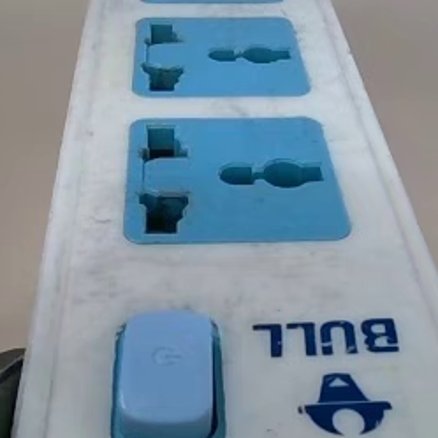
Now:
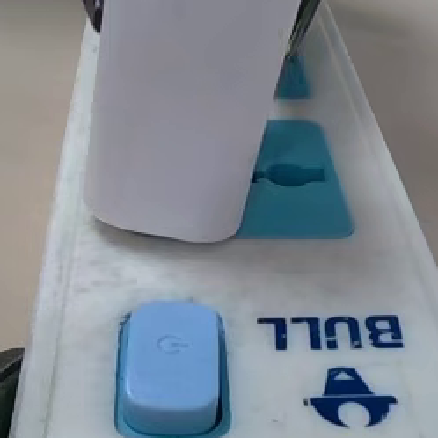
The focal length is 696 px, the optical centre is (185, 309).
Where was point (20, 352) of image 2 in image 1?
on the gripper
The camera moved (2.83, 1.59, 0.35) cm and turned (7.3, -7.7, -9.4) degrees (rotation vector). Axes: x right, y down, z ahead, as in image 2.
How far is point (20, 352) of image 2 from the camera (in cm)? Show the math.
In image 1: it moves with the camera, so can't triangulate
Depth ≈ 8.8 cm
